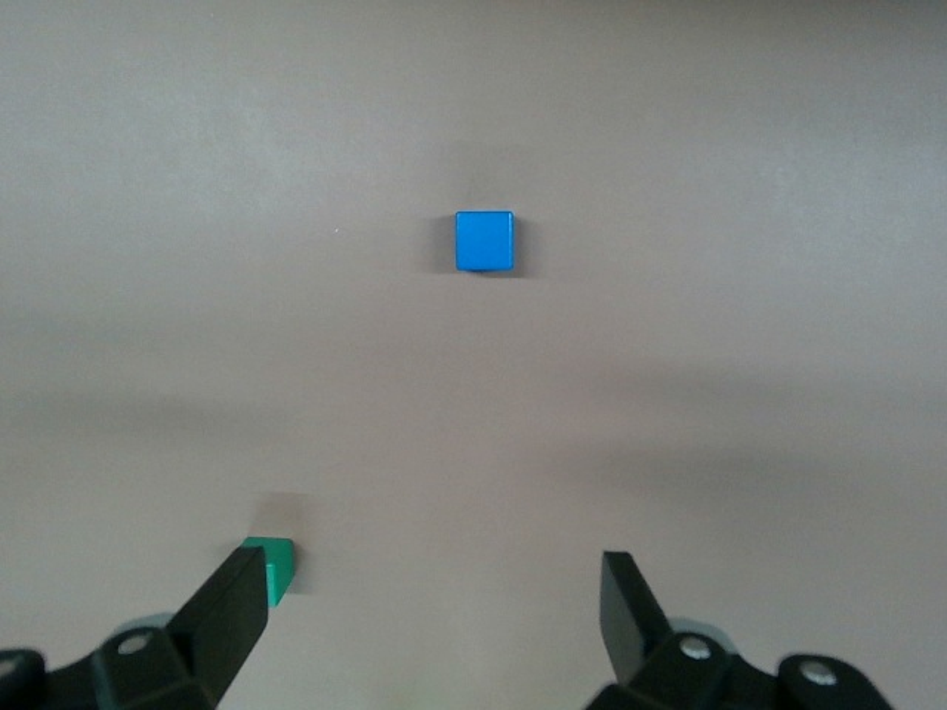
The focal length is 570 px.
Distance the end effector must still advance to come level with the bright blue block at [484, 232]? Tell me briefly. -> About 13.5 inches, forward only.
Does the end effector need a leftward or rightward shift to align with the bright blue block at [484, 232]? Tell me briefly. -> Right, no doubt.
